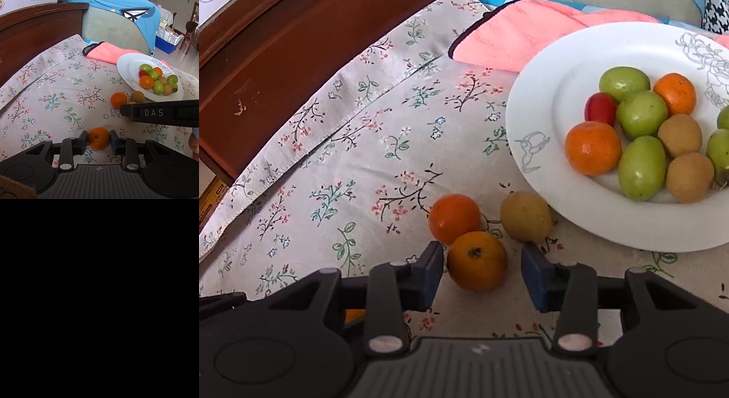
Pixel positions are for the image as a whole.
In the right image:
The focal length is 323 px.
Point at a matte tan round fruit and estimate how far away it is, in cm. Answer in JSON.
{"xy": [525, 216], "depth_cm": 16.0}
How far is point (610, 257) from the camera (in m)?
0.150
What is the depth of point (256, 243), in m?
0.245
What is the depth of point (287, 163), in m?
0.283
